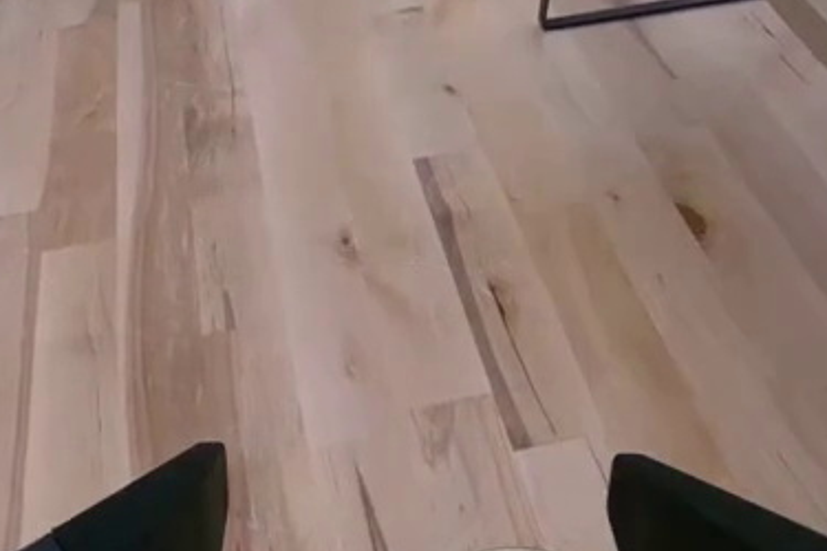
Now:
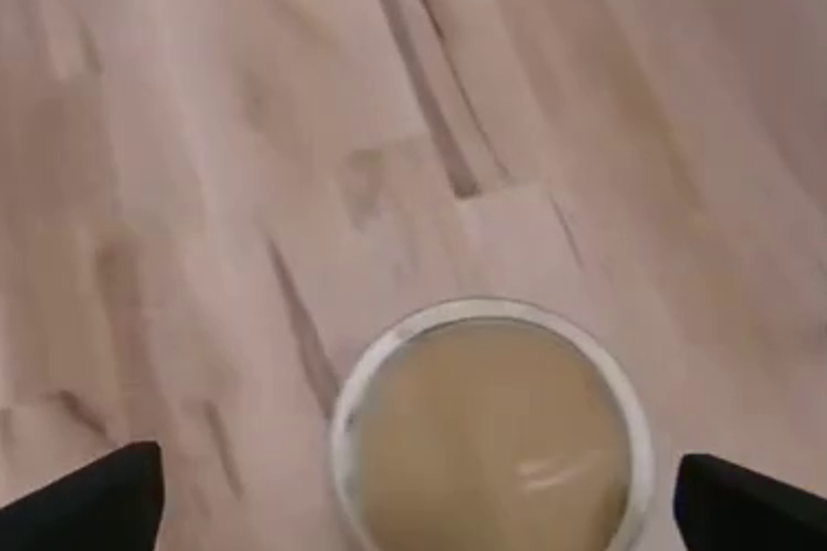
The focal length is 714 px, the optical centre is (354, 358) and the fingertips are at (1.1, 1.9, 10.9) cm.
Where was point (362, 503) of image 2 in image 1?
out of view
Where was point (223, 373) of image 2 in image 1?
out of view
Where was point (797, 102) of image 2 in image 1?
[805, 384]
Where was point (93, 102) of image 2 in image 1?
[226, 353]
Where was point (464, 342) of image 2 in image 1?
out of view
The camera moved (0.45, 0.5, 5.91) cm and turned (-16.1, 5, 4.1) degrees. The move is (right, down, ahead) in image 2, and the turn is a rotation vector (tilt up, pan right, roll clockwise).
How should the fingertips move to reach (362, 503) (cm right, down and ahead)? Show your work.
Same point in image 1: out of view, so can't triangulate
Estimated depth ≈ 12.3 cm
Right of the camera = (x - centre x) · depth / focal length = (362 - 354) · 12.3 / 714 = 0.1 cm
Down from the camera = (y - centre y) · depth / focal length = (503 - 358) · 12.3 / 714 = 2.5 cm
From the fingertips = (right, down, depth) - fingertips = (0.1, 2.5, 12.3) - (1.1, 1.9, 10.9) = (-1.0, 0.6, 1.4) cm
Between the fingers? maybe
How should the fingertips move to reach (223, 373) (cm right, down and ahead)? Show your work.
Same point in image 1: out of view, so can't triangulate
Estimated depth ≈ 24.8 cm
Right of the camera = (x - centre x) · depth / focal length = (223 - 354) · 24.8 / 714 = -4.6 cm
Down from the camera = (y - centre y) · depth / focal length = (373 - 358) · 24.8 / 714 = 0.5 cm
From the fingertips = (right, down, depth) - fingertips = (-4.6, 0.5, 24.8) - (1.1, 1.9, 10.9) = (-5.7, -1.4, 13.9) cm
Between the fingers? no
